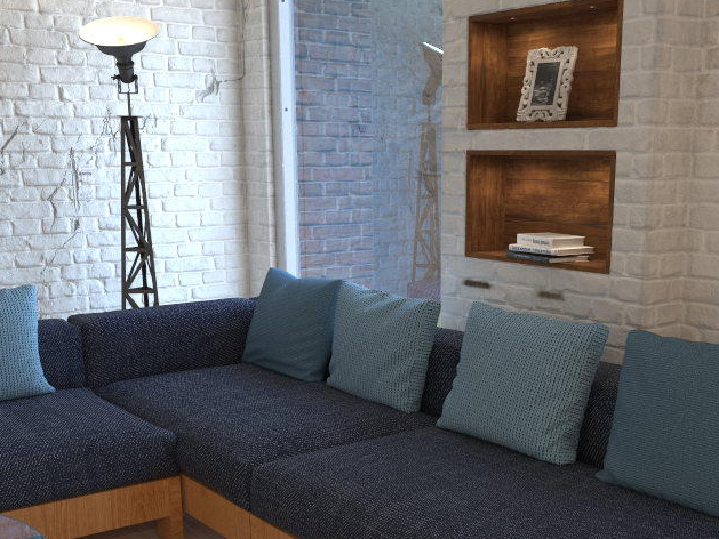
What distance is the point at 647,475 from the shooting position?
237 centimetres

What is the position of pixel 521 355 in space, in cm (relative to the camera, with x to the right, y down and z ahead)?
(46, 24, 279)

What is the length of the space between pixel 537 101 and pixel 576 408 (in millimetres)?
1149

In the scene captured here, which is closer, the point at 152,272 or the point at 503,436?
the point at 503,436

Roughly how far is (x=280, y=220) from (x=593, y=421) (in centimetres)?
265

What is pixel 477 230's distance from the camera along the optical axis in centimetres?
361

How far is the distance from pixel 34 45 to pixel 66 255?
36.5 inches

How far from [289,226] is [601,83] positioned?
7.11ft

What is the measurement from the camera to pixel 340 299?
3648 mm

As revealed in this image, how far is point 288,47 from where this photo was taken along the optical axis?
4.99 m

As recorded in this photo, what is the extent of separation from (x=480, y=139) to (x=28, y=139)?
87.1 inches

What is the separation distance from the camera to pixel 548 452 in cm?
266

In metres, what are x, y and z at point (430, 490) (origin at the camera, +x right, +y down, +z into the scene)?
(0.18, 0.56, 2.46)

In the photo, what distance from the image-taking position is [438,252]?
417cm

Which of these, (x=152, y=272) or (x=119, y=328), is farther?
(x=152, y=272)

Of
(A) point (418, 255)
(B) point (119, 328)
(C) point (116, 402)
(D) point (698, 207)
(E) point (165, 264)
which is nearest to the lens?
(D) point (698, 207)

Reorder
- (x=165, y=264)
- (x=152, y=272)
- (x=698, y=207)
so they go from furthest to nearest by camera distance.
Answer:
(x=165, y=264)
(x=152, y=272)
(x=698, y=207)

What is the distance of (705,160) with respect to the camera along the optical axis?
295 centimetres

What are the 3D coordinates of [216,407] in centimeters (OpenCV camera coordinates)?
(-48, 47, 336)

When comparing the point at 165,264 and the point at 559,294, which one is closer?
the point at 559,294

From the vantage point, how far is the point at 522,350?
9.18ft

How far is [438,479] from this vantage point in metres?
2.55

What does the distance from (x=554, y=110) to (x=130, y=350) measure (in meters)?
1.83
